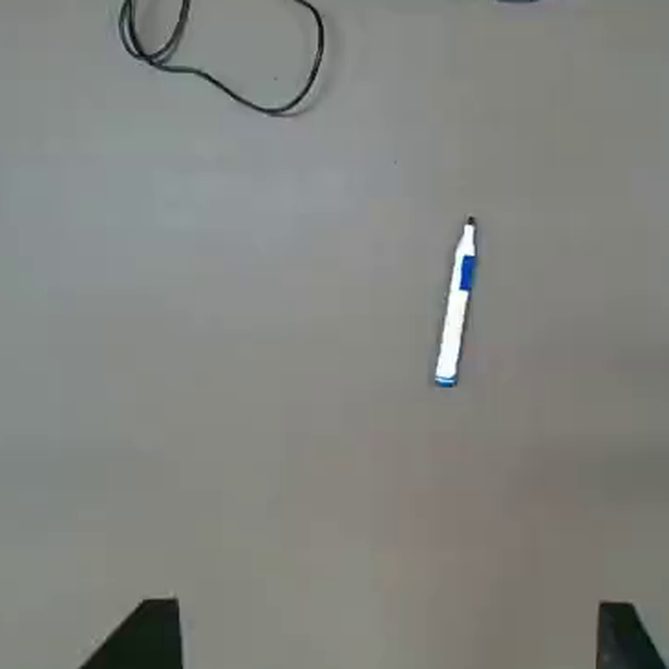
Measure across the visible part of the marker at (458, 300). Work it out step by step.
Actual size ~ 13.7 cm
Opposite edges: (444, 387), (472, 217)
Size in the image = sqrt((472 - 444)**2 + (387 - 217)**2) = 172 px
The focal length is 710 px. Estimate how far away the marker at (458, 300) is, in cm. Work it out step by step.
Distance from the camera = focal length * actual size / size in the image = 710 * 13.7 / 172 = 56.6 cm
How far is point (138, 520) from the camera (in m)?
0.623
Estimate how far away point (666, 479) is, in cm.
58.5
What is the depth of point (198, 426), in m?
0.606
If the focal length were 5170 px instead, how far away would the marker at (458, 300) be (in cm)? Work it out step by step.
Distance from the camera = focal length * actual size / size in the image = 5170 * 13.7 / 172 = 411.8 cm
